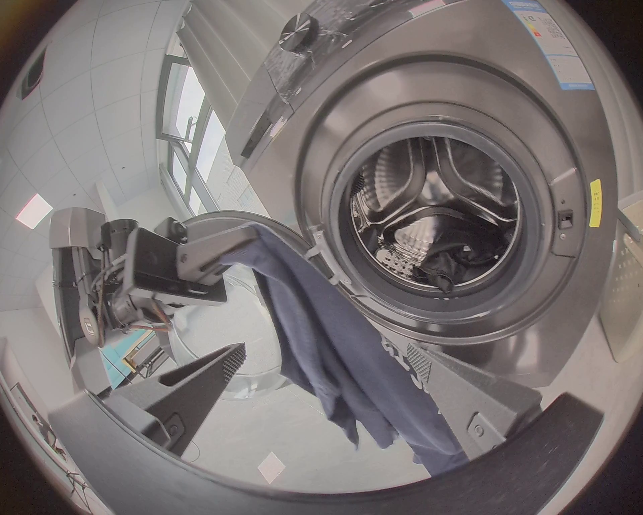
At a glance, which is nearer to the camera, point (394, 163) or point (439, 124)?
point (439, 124)

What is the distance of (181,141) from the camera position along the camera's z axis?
5.907ft

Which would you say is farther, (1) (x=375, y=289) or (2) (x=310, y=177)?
(1) (x=375, y=289)

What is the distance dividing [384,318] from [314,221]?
266mm

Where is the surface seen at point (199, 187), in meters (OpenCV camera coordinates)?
(-1.827, -1.046, 2.159)

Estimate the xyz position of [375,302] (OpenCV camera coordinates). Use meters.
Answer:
(0.116, 0.097, 0.358)

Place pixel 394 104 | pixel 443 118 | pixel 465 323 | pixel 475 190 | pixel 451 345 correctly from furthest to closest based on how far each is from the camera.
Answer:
1. pixel 475 190
2. pixel 451 345
3. pixel 465 323
4. pixel 394 104
5. pixel 443 118

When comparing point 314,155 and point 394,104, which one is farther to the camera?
point 314,155

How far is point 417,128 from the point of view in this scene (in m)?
0.144

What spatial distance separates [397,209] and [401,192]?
58 mm

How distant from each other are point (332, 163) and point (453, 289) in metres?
0.318

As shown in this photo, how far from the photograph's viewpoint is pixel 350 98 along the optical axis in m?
0.162

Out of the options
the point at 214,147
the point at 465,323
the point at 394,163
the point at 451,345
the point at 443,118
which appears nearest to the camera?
the point at 443,118

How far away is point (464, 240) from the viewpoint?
0.304 meters

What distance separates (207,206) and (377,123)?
9.129 feet

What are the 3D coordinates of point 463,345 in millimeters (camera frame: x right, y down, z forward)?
(277, 173, 256)

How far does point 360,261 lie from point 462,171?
34.4cm

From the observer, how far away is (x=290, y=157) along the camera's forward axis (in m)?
0.260

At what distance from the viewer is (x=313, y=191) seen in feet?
0.938

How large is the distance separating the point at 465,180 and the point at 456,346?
37.8 centimetres

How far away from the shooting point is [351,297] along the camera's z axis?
0.396 m

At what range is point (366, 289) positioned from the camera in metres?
0.346

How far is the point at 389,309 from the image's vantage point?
341 millimetres
